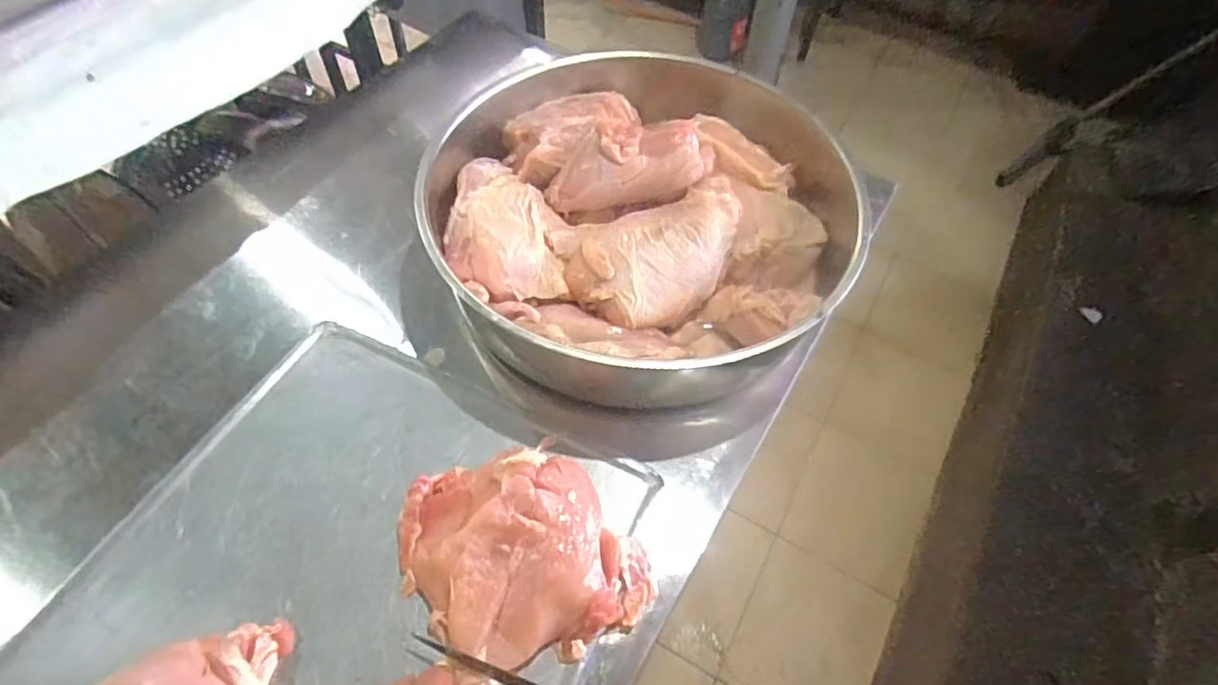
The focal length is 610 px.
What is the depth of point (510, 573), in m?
0.40
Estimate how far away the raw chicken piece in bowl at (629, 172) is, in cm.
56.1
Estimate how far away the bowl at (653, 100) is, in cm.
56.5
